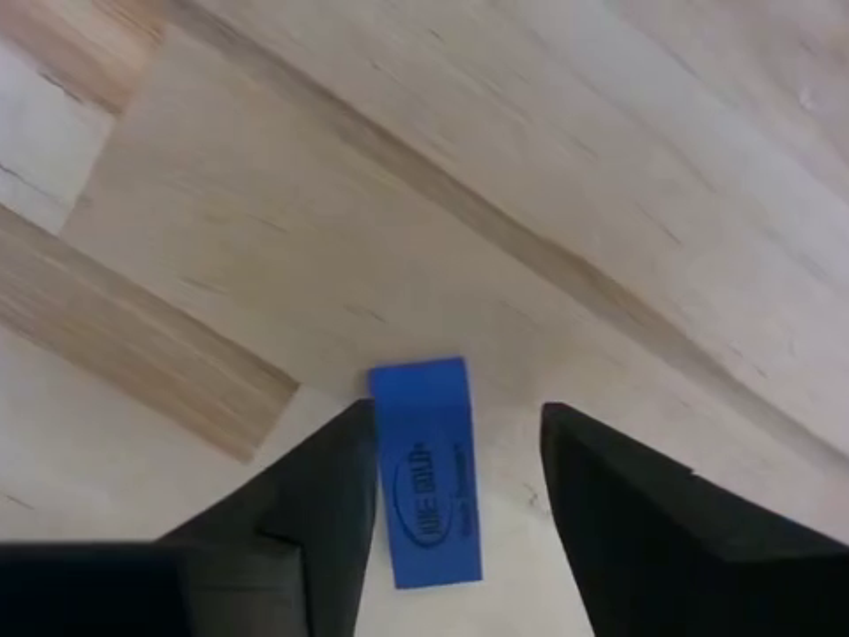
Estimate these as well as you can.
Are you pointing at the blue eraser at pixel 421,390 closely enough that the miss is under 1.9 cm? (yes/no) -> Yes.
